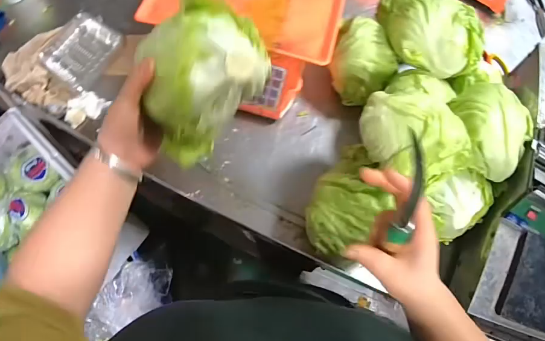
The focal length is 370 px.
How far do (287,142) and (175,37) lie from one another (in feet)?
1.032

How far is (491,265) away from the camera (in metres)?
0.437

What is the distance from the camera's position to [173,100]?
12.27 inches

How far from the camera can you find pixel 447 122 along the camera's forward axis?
38.8 centimetres

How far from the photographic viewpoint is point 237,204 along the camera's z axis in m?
0.552

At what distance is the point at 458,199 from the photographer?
1.497 feet

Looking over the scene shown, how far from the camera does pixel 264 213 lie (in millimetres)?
548

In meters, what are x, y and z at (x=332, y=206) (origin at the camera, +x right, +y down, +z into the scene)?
(0.076, 0.046, 0.462)

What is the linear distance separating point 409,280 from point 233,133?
36.8cm

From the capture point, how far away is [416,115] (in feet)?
1.302

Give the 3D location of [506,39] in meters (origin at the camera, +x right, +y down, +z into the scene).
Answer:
(0.552, -0.293, 0.698)

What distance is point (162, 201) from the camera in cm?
120.8

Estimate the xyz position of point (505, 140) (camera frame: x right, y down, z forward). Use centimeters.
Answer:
(31.0, -3.5, 42.0)

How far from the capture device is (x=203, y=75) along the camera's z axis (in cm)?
30.6
